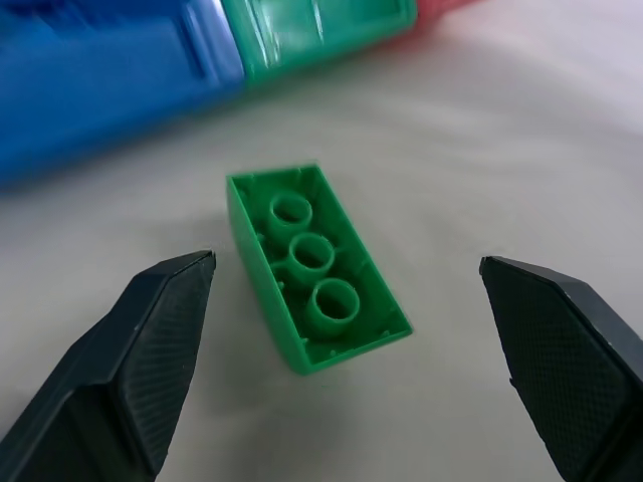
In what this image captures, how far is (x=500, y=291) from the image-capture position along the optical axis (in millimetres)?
93

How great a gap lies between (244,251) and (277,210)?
1.7cm

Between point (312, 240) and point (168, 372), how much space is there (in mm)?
56

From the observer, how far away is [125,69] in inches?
4.79

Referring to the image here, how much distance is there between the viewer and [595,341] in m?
0.062

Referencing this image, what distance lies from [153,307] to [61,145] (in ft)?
0.259

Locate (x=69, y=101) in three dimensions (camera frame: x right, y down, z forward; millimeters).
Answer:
(-72, -41, 113)

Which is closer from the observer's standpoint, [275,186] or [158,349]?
[158,349]

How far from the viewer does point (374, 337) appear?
11.0cm

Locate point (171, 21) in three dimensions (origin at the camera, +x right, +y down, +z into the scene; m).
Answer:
(-0.049, -0.073, 0.129)

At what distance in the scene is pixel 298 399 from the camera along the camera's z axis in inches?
4.31

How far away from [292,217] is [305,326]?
38 millimetres

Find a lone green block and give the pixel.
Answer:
[316,268]

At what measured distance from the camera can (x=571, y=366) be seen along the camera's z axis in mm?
67

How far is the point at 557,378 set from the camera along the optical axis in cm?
7.0

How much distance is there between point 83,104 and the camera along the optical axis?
0.379 ft

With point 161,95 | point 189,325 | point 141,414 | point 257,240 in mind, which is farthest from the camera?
point 161,95
